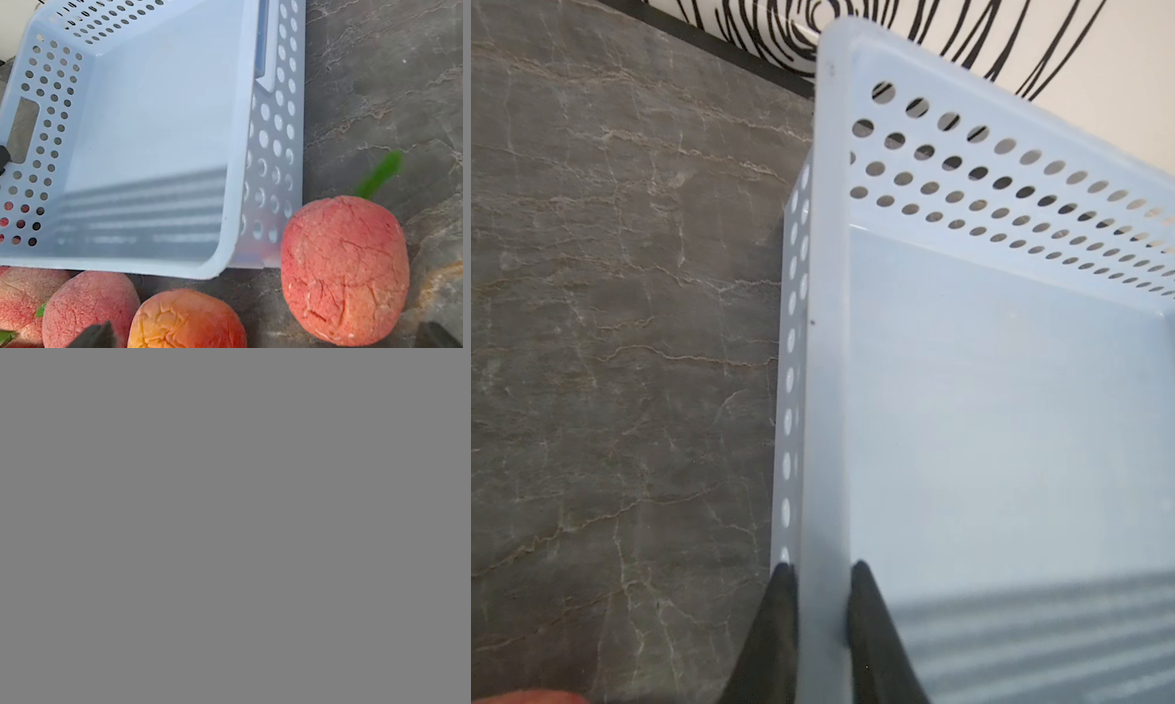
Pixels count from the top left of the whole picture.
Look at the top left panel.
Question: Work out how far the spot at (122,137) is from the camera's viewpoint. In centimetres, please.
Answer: 38.5 cm

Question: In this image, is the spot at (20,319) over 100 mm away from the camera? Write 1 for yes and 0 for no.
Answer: 1

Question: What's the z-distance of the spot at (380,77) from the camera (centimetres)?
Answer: 22.1 cm

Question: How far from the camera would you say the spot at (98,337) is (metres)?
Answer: 0.094 m

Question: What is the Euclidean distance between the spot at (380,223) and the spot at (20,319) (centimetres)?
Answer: 28.4 cm

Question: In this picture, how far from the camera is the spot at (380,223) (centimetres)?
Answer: 16.2 cm

